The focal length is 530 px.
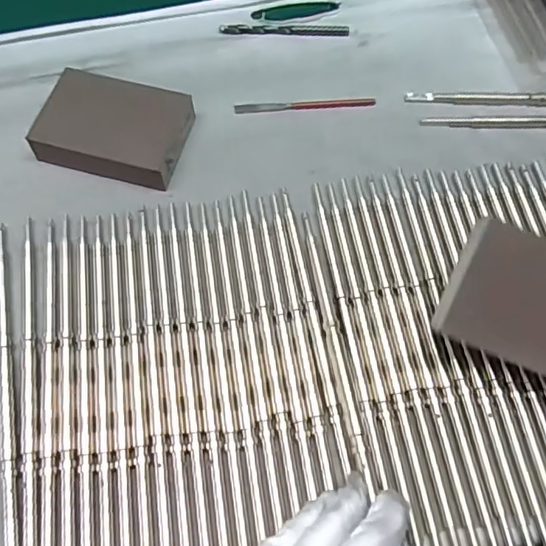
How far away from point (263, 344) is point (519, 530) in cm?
17.2

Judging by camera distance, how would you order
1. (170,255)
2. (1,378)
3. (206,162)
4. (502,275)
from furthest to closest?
(206,162) → (170,255) → (1,378) → (502,275)

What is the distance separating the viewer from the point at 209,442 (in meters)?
0.300

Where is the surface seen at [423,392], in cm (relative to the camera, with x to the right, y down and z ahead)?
(8.9, 7.1, 31.5)

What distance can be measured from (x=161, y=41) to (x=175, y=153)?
12.5cm

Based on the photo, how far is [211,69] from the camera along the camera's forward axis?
1.387 ft

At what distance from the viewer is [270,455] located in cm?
29.8

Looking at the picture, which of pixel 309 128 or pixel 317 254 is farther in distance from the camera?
pixel 309 128

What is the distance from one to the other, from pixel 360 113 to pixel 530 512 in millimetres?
287

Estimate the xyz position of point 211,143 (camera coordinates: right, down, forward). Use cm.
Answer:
(-4.5, -9.5, 39.2)

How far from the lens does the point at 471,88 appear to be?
420mm

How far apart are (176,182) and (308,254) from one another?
4.28 inches

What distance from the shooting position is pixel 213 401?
30.9 cm

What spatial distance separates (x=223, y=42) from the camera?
17.11 inches

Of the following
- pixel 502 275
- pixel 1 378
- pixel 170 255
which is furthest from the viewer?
pixel 170 255

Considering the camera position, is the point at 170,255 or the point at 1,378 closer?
the point at 1,378

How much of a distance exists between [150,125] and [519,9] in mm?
332

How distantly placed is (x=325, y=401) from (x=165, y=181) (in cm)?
18.0

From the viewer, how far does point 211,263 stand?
13.66 inches

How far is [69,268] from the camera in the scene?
34.3cm

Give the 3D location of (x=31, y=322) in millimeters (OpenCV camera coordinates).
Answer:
(-148, 31, 327)

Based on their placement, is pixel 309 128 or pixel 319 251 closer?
pixel 319 251

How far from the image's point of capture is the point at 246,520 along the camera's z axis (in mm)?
283
